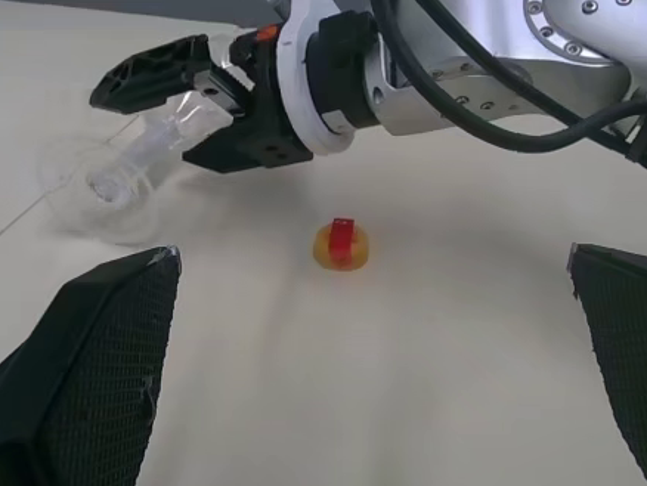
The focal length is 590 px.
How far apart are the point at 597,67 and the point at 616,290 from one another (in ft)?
0.554

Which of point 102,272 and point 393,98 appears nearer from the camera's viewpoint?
point 102,272

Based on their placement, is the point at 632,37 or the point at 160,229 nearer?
the point at 632,37

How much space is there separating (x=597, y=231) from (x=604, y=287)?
0.962ft

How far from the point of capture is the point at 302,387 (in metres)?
0.265

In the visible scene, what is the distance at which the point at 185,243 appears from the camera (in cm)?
33.0

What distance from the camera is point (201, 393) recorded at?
0.258 meters

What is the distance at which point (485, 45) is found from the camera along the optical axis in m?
0.227

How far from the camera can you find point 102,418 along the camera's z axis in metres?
0.071

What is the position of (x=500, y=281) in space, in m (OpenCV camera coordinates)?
(0.097, 0.021, 0.321)

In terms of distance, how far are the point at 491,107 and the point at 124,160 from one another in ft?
0.684

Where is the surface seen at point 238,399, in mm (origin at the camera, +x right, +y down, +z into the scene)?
(-37, 68, 258)

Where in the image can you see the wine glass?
(114, 172)

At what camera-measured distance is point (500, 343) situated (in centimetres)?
28.8

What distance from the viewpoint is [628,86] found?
230 mm

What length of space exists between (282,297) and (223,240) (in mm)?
55

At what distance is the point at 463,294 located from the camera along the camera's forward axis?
313 millimetres
